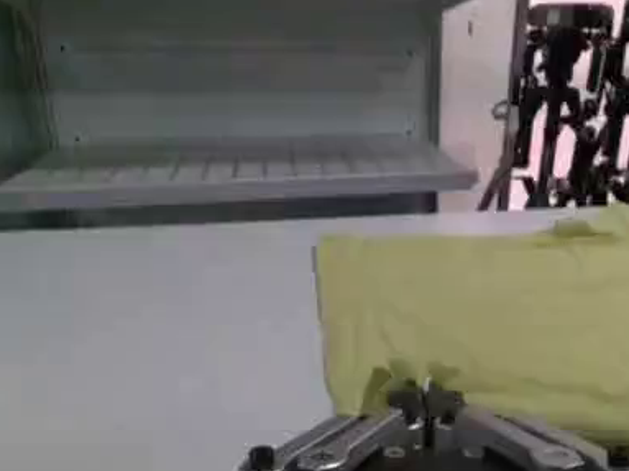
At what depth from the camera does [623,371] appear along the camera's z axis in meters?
0.33

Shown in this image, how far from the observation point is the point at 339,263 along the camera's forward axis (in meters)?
0.50

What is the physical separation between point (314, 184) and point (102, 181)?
38.5cm

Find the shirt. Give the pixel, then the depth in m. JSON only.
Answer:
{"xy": [618, 319], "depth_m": 0.386}

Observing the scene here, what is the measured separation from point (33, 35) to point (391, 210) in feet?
2.87

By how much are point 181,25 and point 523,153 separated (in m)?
0.85

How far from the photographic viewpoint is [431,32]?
1305mm

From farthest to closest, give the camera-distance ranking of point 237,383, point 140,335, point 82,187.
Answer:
point 82,187 → point 140,335 → point 237,383

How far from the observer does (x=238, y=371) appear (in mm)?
355

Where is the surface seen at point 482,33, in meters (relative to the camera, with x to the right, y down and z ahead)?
(0.420, -0.505, 1.331)

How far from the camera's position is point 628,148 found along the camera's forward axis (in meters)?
1.25

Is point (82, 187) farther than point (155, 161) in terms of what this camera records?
No

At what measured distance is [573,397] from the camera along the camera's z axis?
12.00 inches

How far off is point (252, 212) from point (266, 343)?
0.99 metres

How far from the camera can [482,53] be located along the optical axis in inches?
52.74

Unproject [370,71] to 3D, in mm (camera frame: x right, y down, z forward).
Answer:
(139, -396, 1322)

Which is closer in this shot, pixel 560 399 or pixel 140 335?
pixel 560 399

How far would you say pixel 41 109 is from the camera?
1.28 m
